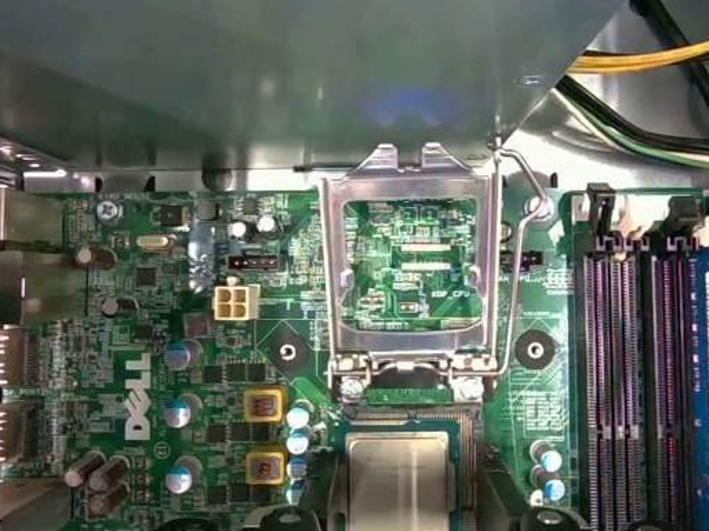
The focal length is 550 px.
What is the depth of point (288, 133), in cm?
13.8
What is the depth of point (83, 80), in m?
0.102
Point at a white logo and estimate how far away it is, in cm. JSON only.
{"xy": [137, 404], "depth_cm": 16.7}
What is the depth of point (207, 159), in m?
0.163
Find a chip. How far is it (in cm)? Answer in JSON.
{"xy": [146, 275], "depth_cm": 16.9}
